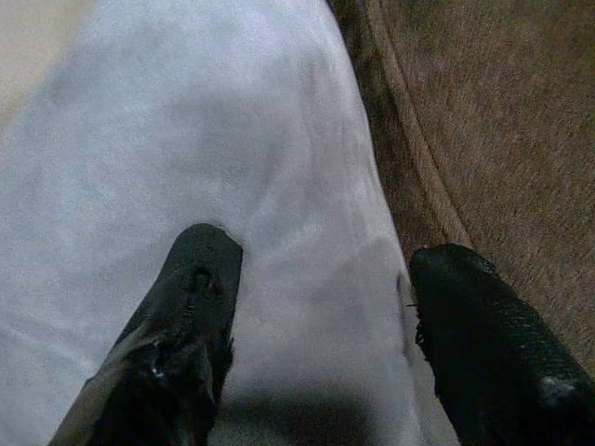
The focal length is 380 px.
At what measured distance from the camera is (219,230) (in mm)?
102

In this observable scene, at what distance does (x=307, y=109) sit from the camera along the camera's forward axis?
10.4cm

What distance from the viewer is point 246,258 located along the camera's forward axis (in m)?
0.103

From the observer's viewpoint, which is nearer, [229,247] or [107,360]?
[107,360]

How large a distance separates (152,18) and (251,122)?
0.044 metres

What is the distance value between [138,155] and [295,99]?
46 millimetres

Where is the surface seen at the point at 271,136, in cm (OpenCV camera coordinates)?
(-0.7, -2.2, 10.1)

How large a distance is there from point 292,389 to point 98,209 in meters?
0.068

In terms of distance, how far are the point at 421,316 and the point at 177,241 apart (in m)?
0.063

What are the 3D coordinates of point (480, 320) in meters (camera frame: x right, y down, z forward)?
(0.032, 0.018, 0.066)

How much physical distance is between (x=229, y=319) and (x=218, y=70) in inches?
2.58

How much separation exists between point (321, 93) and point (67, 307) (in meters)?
0.089

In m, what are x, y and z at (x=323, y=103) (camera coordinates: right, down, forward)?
(0.007, -0.033, 0.108)

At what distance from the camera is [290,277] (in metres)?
0.103

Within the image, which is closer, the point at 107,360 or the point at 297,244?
the point at 107,360

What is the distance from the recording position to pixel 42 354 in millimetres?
97

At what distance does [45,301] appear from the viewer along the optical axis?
99 millimetres

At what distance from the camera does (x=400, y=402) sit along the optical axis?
0.089 meters

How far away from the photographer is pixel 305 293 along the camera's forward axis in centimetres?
10.3

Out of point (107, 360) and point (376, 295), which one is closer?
point (107, 360)

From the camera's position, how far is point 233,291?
0.094 metres
